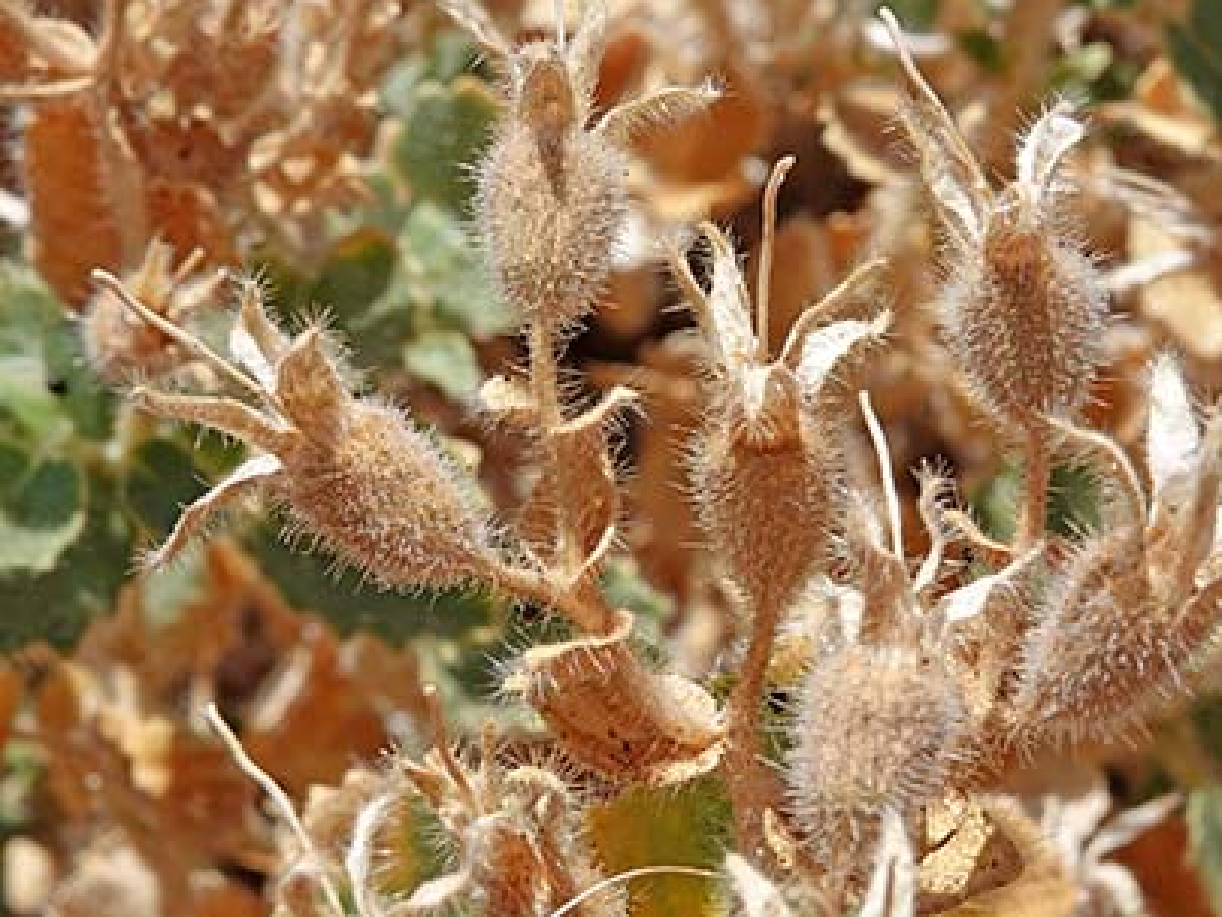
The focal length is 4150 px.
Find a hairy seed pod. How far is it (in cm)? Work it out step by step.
Location: (552, 198)
Edge pixels: (545, 52), (558, 328)
Size in pixels = √((558 - 545)² + (328 - 52)²) = 276 px
Real size ≈ 1.8 cm
Depth = focal length × real size / size in pixels = 4150 × 1.8 / 276 = 27.1 cm
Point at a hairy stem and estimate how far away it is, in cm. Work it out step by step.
Location: (748, 736)
Edge pixels: (745, 851), (763, 603)
Size in pixels = √((763 - 745)² + (851 - 603)²) = 249 px
Real size ≈ 1.6 cm
Depth = focal length × real size / size in pixels = 4150 × 1.6 / 249 = 26.7 cm
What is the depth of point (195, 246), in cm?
32.8
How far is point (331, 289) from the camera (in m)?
0.340
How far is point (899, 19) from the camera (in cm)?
40.7
